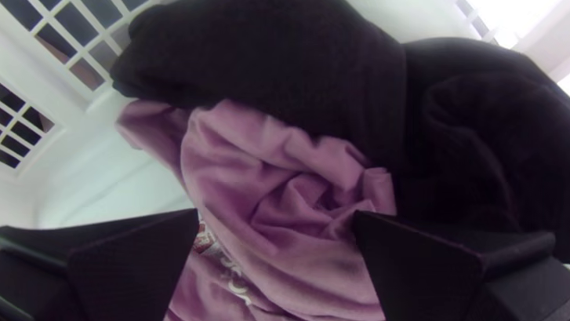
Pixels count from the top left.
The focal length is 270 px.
Prompt: Roughly how far is pixel (163, 179) from pixel (141, 200) in the actual scene? Answer in a sentence.
Response: The real-world distance between pixel (163, 179) and pixel (141, 200) is approximately 27 mm.

Prompt: Pixel (160, 230) from pixel (305, 102), distance? Answer in a sentence.
Response: A straight line from pixel (160, 230) to pixel (305, 102) would be 79 mm long.

Prompt: What's the depth to pixel (305, 102)? Answer in a sentence.
Response: In this image, the depth of pixel (305, 102) is roughly 117 mm.

Prompt: Pixel (160, 230) and pixel (163, 179): which is further from the camera? Answer in a sentence.
Response: In this photo, of pixel (160, 230) and pixel (163, 179), the more distant one is pixel (163, 179).

